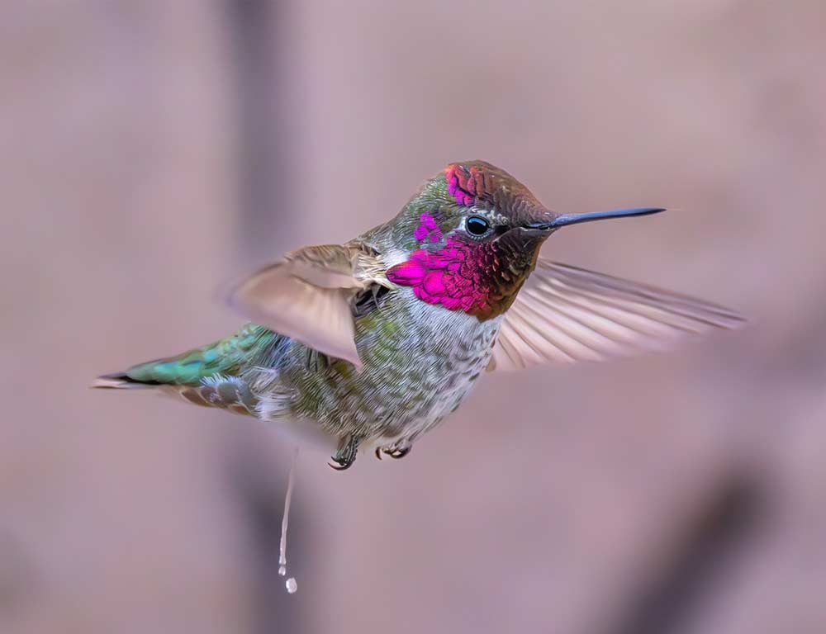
Question: distance from camera to the hovering hummingbird at (420, 319)?
1) 174 mm
2) 118 mm
Answer: 1)

Question: distance from camera to the point at (334, 378)?
1) 267 mm
2) 124 mm
3) 182 mm
Answer: 3)

Question: distance from camera to the point at (466, 353)?
1) 359 mm
2) 174 mm
3) 250 mm
4) 121 mm
Answer: 2)

Question: distance from camera to the point at (418, 283)?
1) 119 mm
2) 174 mm
3) 82 mm
Answer: 2)

Question: distance from camera to the point at (458, 365)?
1) 174 mm
2) 51 mm
3) 94 mm
Answer: 1)

Question: Please determine how far apart the hovering hummingbird at (420, 319) and the point at (458, 365) are. (Unit: mm)
Answer: 8 mm

